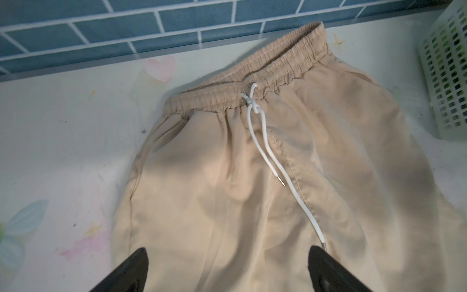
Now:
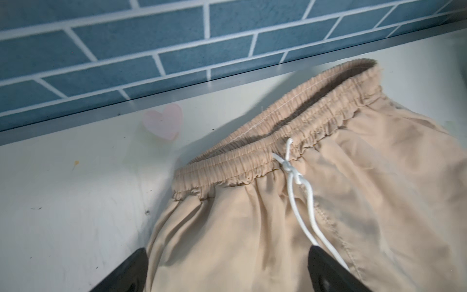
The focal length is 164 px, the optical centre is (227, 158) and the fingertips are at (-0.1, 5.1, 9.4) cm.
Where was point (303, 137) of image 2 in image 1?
[267, 84]
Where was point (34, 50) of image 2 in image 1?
out of view
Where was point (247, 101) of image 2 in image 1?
[228, 58]
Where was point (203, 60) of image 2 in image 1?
[194, 22]
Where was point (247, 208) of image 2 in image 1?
[217, 130]
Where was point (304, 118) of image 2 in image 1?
[269, 69]
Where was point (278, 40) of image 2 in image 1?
[254, 10]
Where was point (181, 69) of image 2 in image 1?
[177, 28]
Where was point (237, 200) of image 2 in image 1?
[209, 121]
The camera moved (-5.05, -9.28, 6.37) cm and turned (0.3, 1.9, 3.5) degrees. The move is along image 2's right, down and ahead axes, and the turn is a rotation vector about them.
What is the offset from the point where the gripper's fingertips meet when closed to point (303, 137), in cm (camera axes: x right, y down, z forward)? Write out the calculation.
In image 1: (267, 84)
Lens distortion: small, but non-square pixels can throw off triangulation
Depth by eye ~ 21.9 cm
Right of the camera ~ 10.2 cm
Down from the camera ~ -2.5 cm
Offset = (right, down, depth) - fingertips = (10.2, -2.5, 21.9) - (-0.1, 5.1, 9.4) = (10.3, -7.6, 12.5) cm
Is that point where the fingertips would close? no
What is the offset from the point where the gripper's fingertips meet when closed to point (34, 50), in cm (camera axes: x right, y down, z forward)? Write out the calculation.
In image 1: out of view, so can't triangulate
Depth by eye ~ 14.3 cm
Right of the camera ~ -16.8 cm
Down from the camera ~ -8.8 cm
Offset = (right, down, depth) - fingertips = (-16.8, -8.8, 14.3) - (-0.1, 5.1, 9.4) = (-16.7, -13.9, 4.9) cm
Is that point where the fingertips would close? no
